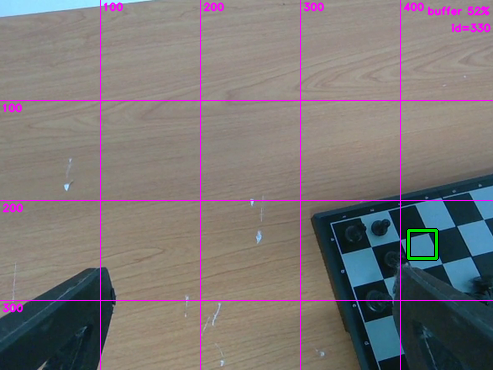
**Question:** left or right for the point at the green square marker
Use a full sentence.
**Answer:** Relative to the gripper, the point at the green square marker is on the right.

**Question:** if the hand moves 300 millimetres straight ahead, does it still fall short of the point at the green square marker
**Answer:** Nope

